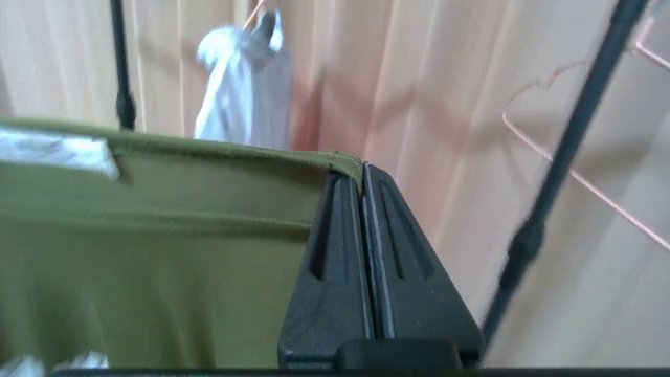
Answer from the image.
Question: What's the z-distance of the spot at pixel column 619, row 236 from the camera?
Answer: Roughly 0.620 m.

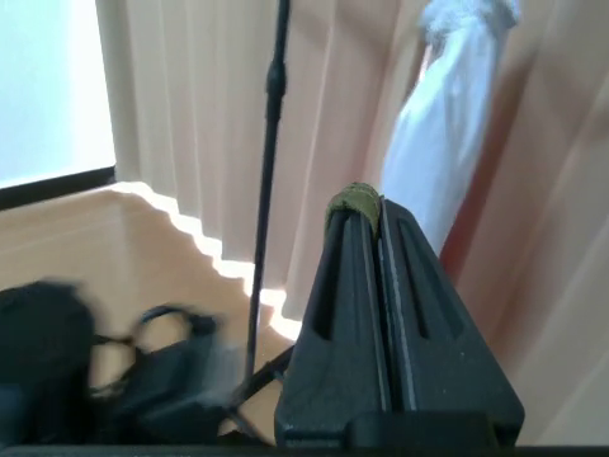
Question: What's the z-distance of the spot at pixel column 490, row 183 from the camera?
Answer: Roughly 0.702 m.

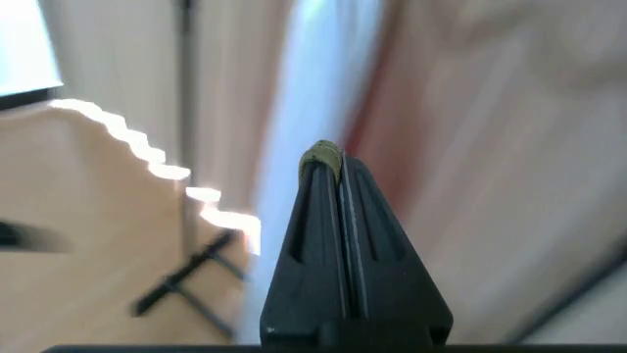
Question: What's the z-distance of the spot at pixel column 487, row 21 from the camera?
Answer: Roughly 0.528 m.

